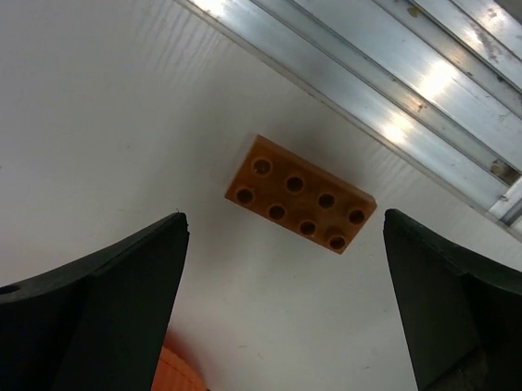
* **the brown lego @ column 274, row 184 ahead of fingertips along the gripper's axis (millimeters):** 17
